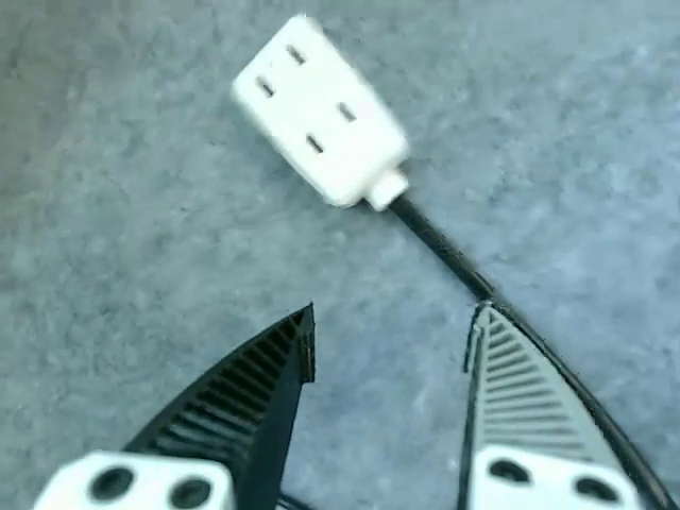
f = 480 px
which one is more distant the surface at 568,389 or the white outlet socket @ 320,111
The white outlet socket @ 320,111, it's more distant.

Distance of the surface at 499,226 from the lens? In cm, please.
14.1 cm, roughly.

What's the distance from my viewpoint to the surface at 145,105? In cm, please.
The depth is 16.9 cm.

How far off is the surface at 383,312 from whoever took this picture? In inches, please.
I'd say 6.0 in.

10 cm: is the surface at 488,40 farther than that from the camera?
yep

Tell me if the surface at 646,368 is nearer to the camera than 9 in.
yep

